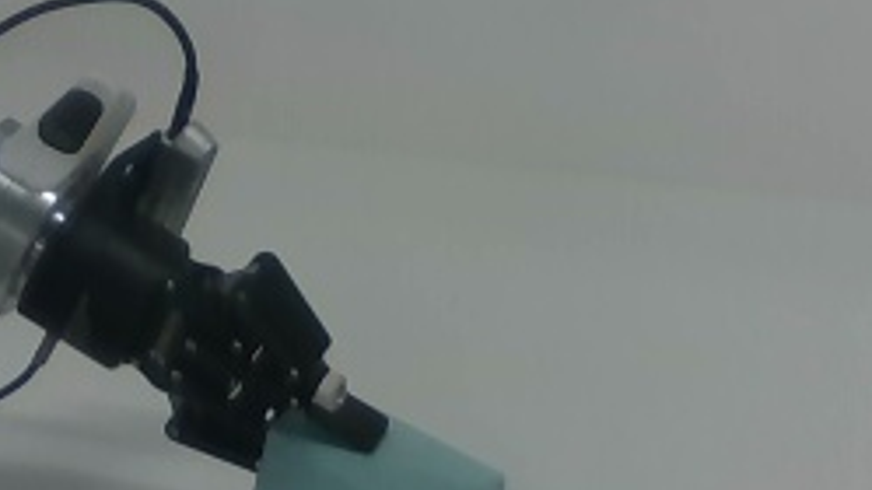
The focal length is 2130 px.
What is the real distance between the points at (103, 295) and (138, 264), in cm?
2.2
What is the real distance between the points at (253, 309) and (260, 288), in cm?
1.0
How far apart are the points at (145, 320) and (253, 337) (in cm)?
5.3
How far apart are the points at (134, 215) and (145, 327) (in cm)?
5.4
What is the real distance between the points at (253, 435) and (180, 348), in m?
0.06
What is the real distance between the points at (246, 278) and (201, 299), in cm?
2.9
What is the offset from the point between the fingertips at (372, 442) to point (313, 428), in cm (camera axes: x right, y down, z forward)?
-2.9, -0.7, 0.0
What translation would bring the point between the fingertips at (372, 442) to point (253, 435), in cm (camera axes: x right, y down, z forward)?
-5.7, -0.2, 1.7
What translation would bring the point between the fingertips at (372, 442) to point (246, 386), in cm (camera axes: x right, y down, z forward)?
-6.1, -2.8, -1.0
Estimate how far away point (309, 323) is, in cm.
100.6
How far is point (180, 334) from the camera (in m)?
1.01
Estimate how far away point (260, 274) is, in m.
0.99
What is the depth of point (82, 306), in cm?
100.5
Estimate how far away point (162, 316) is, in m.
1.02
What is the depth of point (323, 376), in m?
1.02
